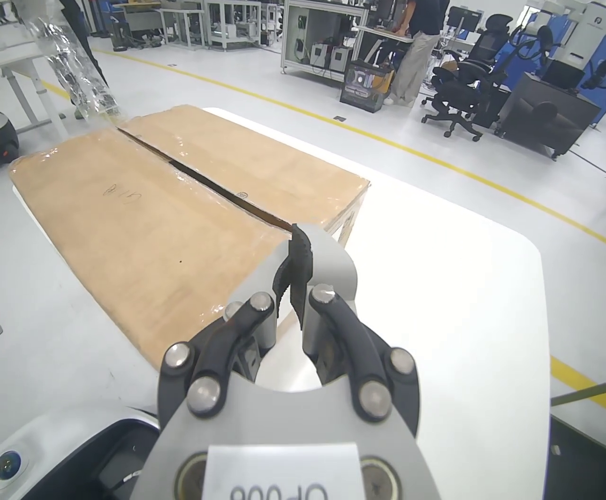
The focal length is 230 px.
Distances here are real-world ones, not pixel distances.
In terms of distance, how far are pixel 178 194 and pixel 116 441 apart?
0.590 m

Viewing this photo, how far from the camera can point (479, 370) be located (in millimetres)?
276

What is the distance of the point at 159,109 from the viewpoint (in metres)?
2.160

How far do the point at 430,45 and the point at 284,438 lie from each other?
138.84 inches

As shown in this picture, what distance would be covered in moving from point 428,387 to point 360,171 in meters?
0.461

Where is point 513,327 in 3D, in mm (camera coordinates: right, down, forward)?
(334, 129, 317)

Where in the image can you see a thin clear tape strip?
(78, 70)

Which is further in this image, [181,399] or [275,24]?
[275,24]

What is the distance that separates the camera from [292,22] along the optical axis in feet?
9.484

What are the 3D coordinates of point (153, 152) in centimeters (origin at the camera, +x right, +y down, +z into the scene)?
(-15.4, -9.9, 24.6)

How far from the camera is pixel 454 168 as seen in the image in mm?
1940

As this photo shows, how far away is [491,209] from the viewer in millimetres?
1604

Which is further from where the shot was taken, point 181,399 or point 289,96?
point 289,96

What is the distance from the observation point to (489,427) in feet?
0.766

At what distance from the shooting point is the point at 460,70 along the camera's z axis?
92.69 inches

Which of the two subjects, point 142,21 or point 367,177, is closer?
point 367,177

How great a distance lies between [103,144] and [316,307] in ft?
1.002

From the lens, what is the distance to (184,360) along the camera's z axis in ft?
0.221
